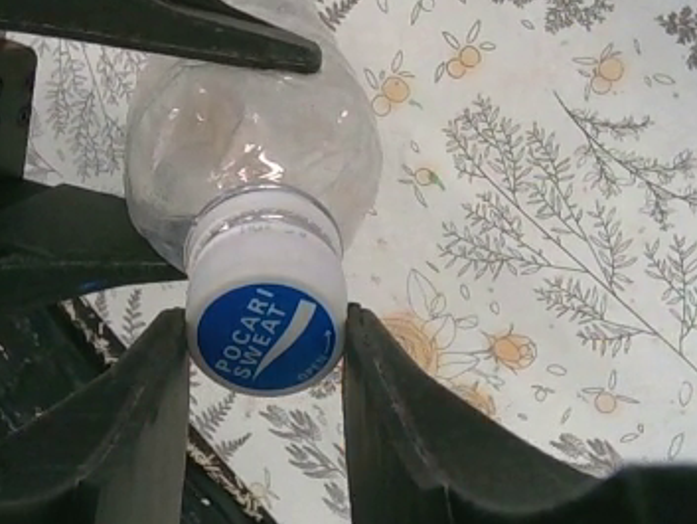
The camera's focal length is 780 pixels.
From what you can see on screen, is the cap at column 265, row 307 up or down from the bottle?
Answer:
Down
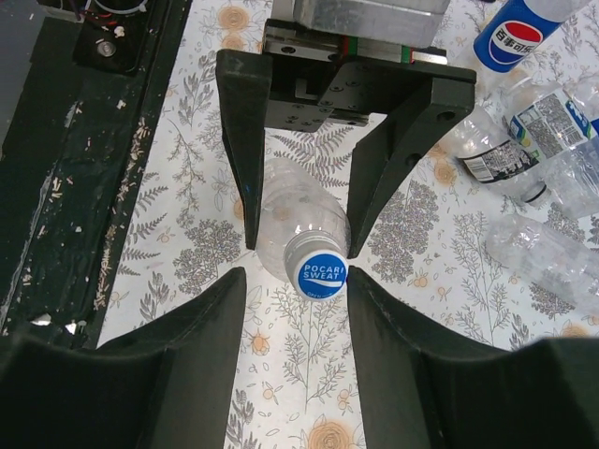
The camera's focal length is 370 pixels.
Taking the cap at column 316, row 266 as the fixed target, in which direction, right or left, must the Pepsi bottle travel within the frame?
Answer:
Left
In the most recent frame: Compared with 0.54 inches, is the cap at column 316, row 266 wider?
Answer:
Yes
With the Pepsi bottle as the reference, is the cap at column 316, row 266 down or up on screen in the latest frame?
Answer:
Down
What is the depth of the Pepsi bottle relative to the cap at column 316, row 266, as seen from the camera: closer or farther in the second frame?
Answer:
Farther
